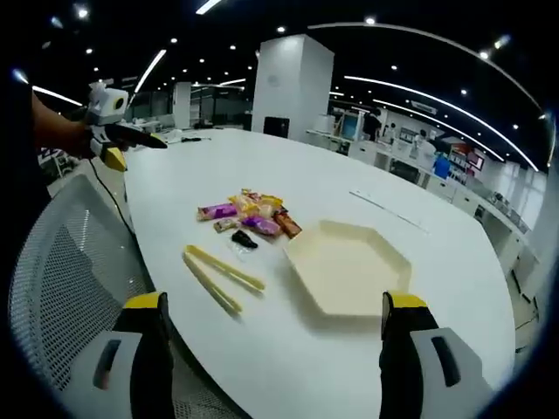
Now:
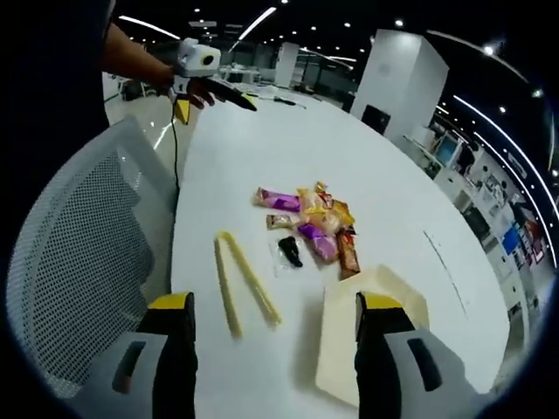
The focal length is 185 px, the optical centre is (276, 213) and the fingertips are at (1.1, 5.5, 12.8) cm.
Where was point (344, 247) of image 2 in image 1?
[283, 222]
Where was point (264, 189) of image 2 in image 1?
[203, 207]
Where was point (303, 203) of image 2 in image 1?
[237, 206]
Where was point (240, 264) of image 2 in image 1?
[210, 263]
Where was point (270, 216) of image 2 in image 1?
[216, 223]
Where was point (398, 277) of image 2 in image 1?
[342, 223]
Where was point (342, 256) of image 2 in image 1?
[285, 228]
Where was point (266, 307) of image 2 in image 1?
[246, 284]
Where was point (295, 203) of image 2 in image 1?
[231, 208]
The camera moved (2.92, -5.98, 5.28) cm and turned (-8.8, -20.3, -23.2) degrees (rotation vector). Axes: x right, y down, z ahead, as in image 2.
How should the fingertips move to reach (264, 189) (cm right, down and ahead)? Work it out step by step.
Same point in image 1: (203, 207)
Lens distortion: too large to triangulate
Estimated depth: about 32.8 cm
Right of the camera = (x - centre x) * depth / focal length = (264 - 276) * 32.8 / 185 = -2.1 cm
Down from the camera = (y - centre y) * depth / focal length = (189 - 213) * 32.8 / 185 = -4.3 cm
From the fingertips = (right, down, depth) - fingertips = (-2.1, -4.3, 32.8) - (1.1, 5.5, 12.8) = (-3.2, -9.8, 20.0) cm
Between the fingers? no
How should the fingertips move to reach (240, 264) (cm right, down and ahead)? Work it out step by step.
Same point in image 1: (210, 263)
Lens distortion: small
With the camera's turn undone = (210, 263) rotated by (8.8, 20.3, 23.2) degrees = (270, 217)
Shift in y = 217 - 264 = -47 px
Pixels from centre = 217 - 213 = 4 px
Depth = (focal length * move down - pixels from centre * move ahead) / shift = (185 * (-5.98) - 4 * 5.28) / (-47) = (-1106.3 - 21.12) / (-47) = -1127.42 / (-47) = 24.0 cm
Right of the camera: about -4.8 cm
Down from the camera: about 6.8 cm
From the fingertips = (right, down, depth) - fingertips = (-4.8, 6.8, 24.0) - (1.1, 5.5, 12.8) = (-5.9, 1.3, 11.2) cm
Between the fingers? no
